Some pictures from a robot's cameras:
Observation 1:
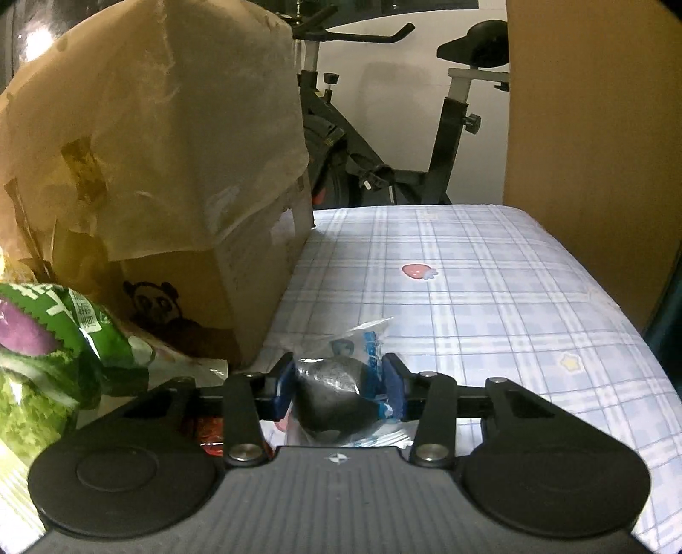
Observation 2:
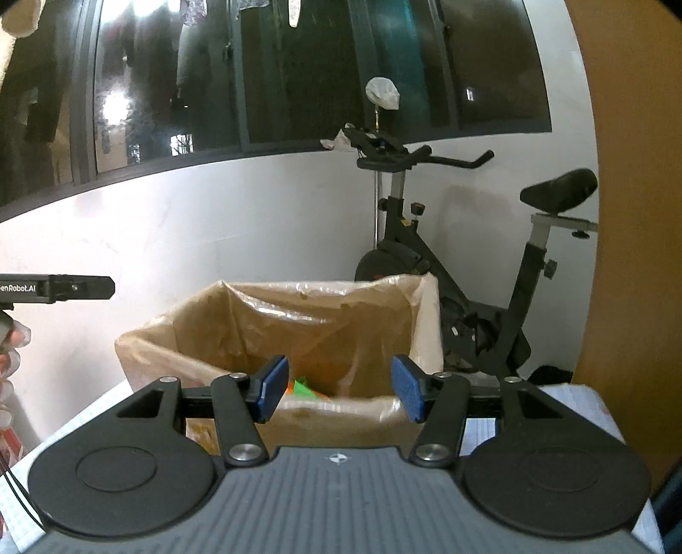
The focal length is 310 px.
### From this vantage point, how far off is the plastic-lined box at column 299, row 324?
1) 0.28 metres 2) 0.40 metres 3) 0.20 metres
2)

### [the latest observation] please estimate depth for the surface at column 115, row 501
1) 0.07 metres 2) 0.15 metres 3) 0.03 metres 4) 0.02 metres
3)

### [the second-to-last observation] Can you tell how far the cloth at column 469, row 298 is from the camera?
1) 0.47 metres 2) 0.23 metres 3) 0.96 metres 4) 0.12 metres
2)

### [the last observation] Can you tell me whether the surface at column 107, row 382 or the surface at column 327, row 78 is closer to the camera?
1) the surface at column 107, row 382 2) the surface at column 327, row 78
1)

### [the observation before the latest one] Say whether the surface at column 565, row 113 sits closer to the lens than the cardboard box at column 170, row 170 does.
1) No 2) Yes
1)

